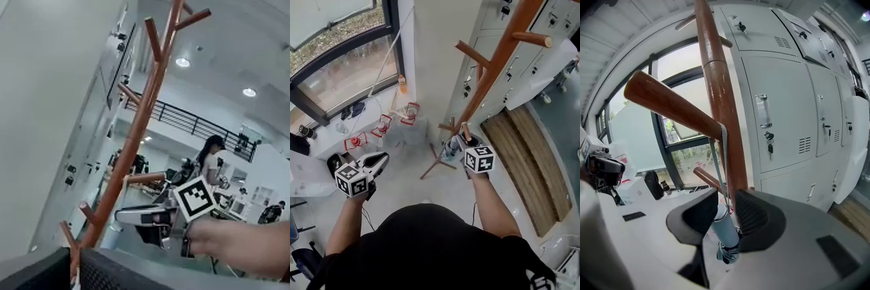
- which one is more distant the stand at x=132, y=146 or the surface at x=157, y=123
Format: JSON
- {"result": "surface at x=157, y=123"}
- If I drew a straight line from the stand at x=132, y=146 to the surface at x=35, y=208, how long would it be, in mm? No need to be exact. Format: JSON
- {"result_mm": 331}
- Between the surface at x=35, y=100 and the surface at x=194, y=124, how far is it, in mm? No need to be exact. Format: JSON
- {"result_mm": 6274}
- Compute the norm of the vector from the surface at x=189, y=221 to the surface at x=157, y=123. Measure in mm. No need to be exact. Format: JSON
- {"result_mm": 5984}
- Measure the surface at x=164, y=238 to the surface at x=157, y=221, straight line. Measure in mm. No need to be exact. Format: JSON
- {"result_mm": 47}
